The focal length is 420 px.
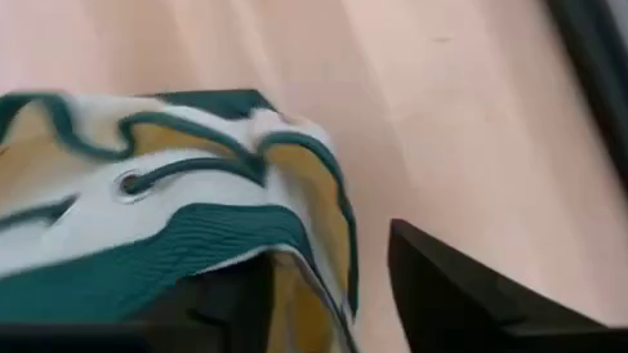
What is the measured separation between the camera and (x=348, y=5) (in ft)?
0.769

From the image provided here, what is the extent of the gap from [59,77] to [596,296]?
1.058ft

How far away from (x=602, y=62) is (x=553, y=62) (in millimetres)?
22

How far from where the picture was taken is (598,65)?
0.727ft

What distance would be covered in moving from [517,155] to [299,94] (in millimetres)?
122

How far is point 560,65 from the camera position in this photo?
0.747 feet

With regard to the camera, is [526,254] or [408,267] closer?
[408,267]

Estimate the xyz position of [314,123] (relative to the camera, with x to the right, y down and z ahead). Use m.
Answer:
(0.000, -0.030, 0.233)

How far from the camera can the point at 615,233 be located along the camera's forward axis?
22.3cm

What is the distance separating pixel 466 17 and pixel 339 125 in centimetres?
9.1

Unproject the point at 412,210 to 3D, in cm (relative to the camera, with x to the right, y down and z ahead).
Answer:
(5.3, 1.8, 22.9)

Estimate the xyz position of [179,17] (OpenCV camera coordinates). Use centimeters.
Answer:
(-7.8, -9.3, 23.9)

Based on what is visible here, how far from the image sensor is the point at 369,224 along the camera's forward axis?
9.06 inches

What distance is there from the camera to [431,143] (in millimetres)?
230

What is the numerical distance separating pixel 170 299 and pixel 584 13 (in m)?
0.250

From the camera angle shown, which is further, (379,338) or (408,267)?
(379,338)

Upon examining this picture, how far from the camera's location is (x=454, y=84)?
0.755 ft

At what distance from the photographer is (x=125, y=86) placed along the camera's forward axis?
0.239m

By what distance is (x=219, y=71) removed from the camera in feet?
0.777

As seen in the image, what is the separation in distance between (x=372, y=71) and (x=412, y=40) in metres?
0.028

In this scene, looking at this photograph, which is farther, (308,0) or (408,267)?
(308,0)
